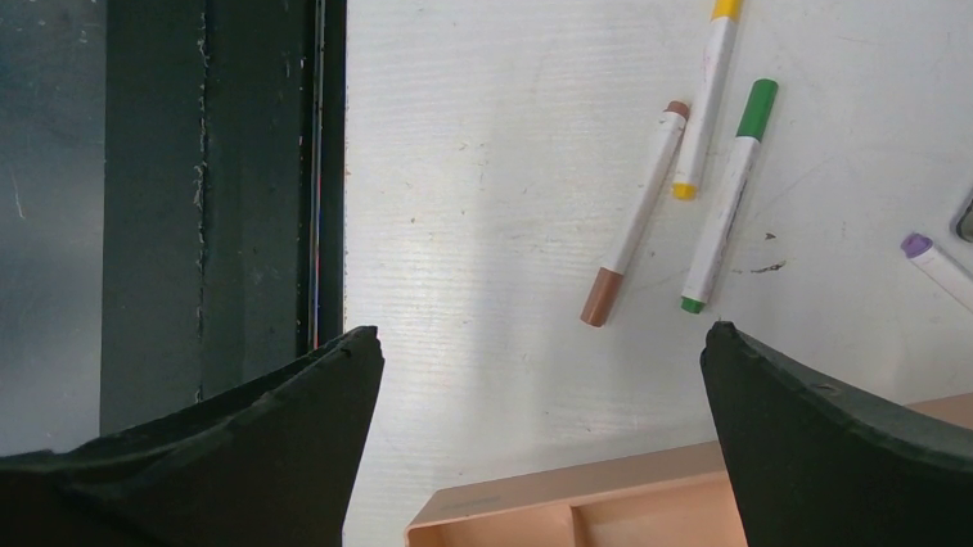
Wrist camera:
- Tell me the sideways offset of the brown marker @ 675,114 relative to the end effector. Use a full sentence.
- The lateral shift required before the jaws line up with the brown marker @ 675,114 is 2.6 inches right.
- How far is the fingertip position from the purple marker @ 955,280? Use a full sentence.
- From the fingertips, the distance to the purple marker @ 955,280 comes to 9.4 inches.
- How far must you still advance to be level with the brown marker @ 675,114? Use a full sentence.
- The fingertips would draw level with the brown marker @ 675,114 after a forward move of 6.2 inches.
